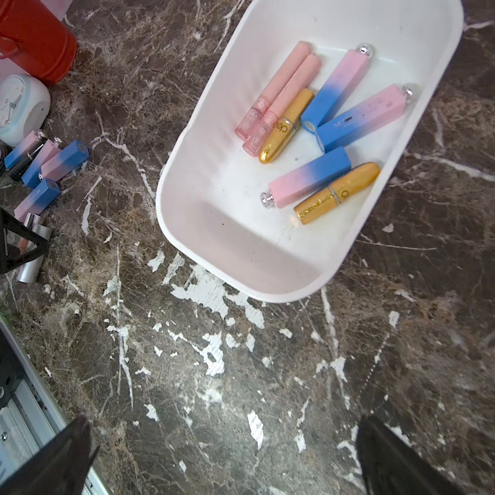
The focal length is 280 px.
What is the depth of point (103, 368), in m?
0.318
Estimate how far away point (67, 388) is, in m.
0.334
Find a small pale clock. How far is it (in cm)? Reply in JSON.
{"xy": [21, 102], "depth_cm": 41.5}
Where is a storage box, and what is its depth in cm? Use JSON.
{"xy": [276, 258], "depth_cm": 26.1}
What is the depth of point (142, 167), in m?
0.347
